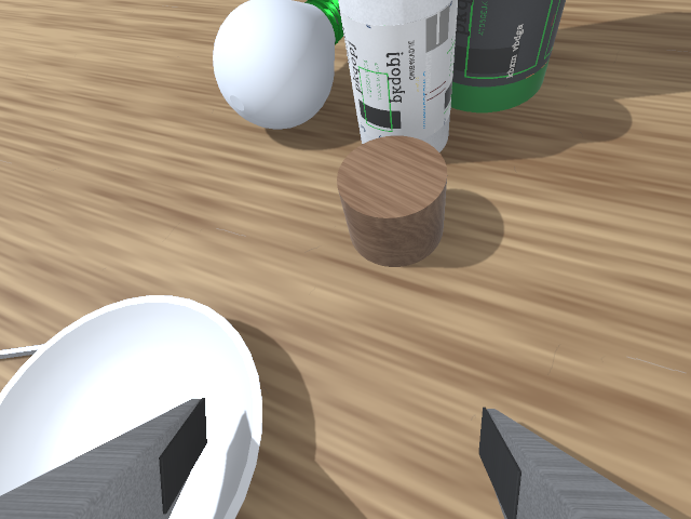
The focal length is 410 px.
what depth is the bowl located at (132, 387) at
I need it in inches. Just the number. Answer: 6.1
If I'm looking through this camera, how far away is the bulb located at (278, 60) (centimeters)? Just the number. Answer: 17.8
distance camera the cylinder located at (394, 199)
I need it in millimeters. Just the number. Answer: 145
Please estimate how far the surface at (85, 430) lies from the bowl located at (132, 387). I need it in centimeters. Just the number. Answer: 2.0
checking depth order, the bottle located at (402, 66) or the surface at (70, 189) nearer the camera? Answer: bottle located at (402, 66)
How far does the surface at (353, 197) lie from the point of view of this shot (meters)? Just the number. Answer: 0.148
